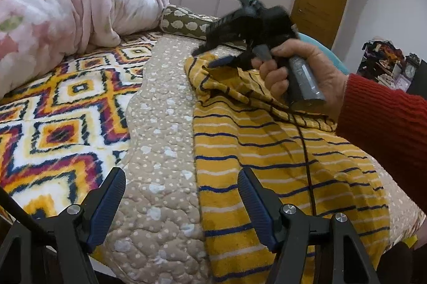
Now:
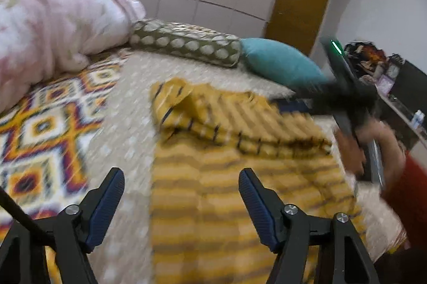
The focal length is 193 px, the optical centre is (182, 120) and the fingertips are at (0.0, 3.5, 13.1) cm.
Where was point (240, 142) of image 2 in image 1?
[272, 109]
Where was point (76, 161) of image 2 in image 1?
[115, 116]
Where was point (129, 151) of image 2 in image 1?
[168, 110]
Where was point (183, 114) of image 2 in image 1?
[219, 81]
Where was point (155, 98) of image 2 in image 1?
[190, 69]
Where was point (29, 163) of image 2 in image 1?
[65, 117]
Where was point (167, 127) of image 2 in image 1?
[206, 89]
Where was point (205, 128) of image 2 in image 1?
[240, 94]
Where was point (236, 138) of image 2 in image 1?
[268, 105]
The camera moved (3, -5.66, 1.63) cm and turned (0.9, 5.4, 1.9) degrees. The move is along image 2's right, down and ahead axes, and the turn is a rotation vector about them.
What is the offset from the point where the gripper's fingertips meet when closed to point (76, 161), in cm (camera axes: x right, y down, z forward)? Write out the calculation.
Same point in image 1: (115, 116)
Lens distortion: too large to triangulate
Depth by eye ≈ 23.9 cm
Right of the camera ≈ -15.0 cm
Down from the camera ≈ 5.9 cm
Offset = (right, down, depth) - fingertips = (-15.0, 5.9, 23.9) - (0.0, 3.5, 13.1) = (-15.0, 2.4, 10.8) cm
Would the fingertips close on that exact spot? no
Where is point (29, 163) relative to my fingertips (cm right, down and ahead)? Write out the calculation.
Same point in image 1: (65, 117)
Lens distortion: too large to triangulate
Depth by eye ≈ 20.8 cm
Right of the camera ≈ -22.0 cm
Down from the camera ≈ 6.2 cm
Offset = (right, down, depth) - fingertips = (-22.0, 6.2, 20.8) - (0.0, 3.5, 13.1) = (-22.0, 2.7, 7.7) cm
Would the fingertips close on that exact spot? no
